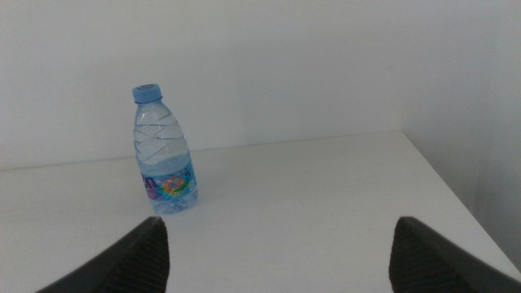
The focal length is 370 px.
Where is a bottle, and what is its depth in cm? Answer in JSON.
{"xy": [164, 157], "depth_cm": 44.7}
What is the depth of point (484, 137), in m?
0.633
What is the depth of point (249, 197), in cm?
49.3
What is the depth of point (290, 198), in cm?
48.1
